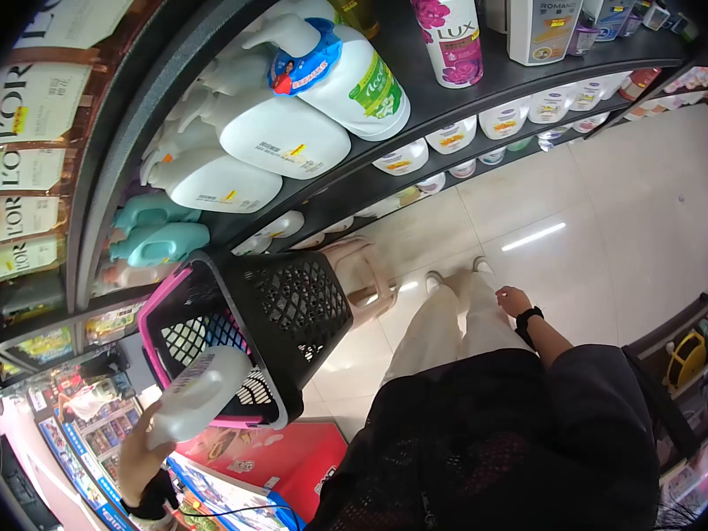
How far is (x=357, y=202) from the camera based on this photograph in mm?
789

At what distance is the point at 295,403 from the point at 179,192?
40.1cm

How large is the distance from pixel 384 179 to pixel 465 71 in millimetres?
472

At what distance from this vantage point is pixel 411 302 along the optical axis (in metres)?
1.294

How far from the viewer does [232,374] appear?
1.231ft

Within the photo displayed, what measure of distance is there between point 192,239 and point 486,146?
0.751 meters

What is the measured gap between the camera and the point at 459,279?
1178 millimetres

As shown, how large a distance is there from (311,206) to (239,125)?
1.912 ft

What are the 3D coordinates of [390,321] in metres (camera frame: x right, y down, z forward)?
(0.182, 0.280, 1.347)

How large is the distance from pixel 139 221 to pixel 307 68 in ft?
1.456

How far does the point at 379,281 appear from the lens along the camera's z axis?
47.09 inches

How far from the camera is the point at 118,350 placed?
1.290 m

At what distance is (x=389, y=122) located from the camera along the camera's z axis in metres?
0.314

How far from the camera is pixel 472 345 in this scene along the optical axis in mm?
506

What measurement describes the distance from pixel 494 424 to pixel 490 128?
0.606 metres

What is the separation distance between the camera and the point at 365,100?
0.829ft

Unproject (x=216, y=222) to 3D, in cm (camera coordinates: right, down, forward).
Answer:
(-30.9, -9.6, 54.8)

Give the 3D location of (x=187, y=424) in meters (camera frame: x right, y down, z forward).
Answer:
(-0.231, 0.215, 0.273)
